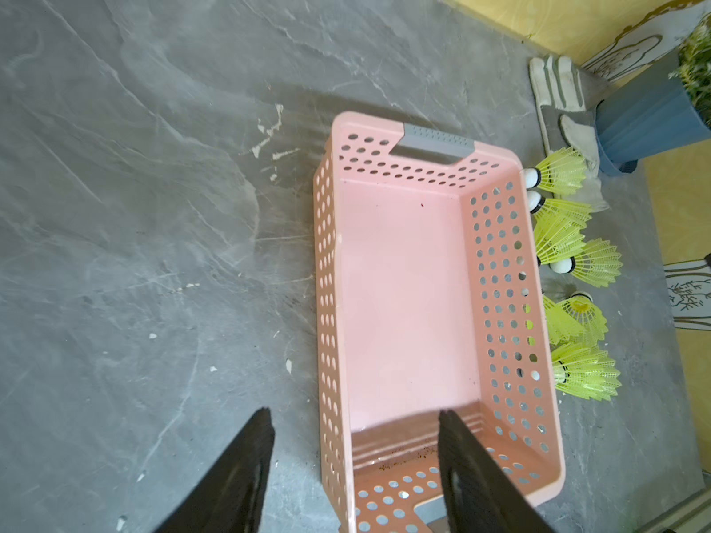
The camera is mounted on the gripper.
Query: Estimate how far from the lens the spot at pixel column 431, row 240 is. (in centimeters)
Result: 34.4 centimeters
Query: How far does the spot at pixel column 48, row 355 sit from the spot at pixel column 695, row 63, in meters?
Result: 0.772 meters
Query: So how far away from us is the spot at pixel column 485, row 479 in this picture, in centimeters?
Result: 6.8 centimeters
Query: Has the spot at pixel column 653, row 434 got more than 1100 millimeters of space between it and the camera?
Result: nope
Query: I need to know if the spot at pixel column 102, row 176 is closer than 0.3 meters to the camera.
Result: yep
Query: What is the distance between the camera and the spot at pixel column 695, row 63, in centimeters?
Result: 40.8 centimeters
